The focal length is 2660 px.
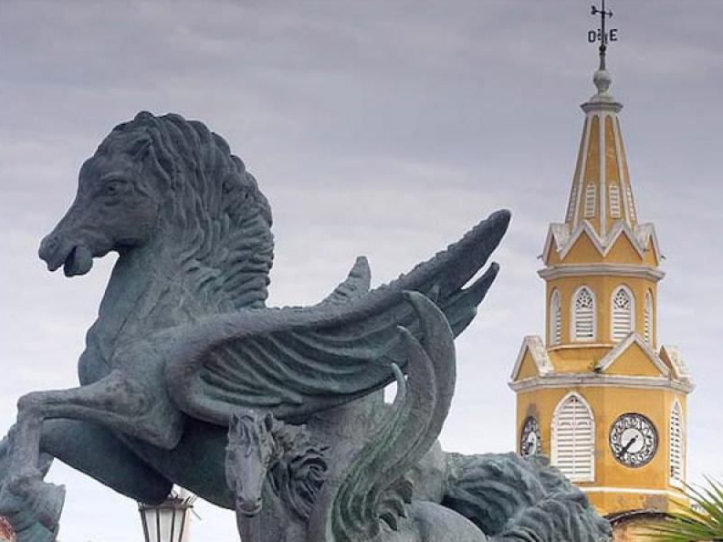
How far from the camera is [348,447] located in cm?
1084

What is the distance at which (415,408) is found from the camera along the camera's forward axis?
10649mm

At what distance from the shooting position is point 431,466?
36.9 feet

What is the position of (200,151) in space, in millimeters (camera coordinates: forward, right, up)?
(10937, -663, 494)

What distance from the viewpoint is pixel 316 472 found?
10656 mm

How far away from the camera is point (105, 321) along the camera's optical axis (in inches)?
429

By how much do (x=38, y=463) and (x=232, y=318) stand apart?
97 centimetres

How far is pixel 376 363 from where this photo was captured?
1088cm

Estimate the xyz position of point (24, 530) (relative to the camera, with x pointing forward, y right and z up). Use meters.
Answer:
(10.67, -1.35, -1.04)

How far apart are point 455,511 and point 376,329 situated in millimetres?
947

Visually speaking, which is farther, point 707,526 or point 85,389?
point 707,526

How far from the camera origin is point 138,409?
416 inches

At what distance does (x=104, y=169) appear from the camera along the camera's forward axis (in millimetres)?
10859

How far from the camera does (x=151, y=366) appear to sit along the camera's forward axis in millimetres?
10633

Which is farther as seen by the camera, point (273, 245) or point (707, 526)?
point (707, 526)

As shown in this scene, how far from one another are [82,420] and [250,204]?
1.17 meters

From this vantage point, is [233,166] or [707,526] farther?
[707,526]

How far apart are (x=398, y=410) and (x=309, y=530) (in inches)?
23.6

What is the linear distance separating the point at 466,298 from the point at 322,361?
2.20 feet

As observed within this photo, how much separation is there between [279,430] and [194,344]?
0.52 metres

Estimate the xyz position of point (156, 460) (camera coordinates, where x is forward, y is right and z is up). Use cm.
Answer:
(1087, -84, -77)
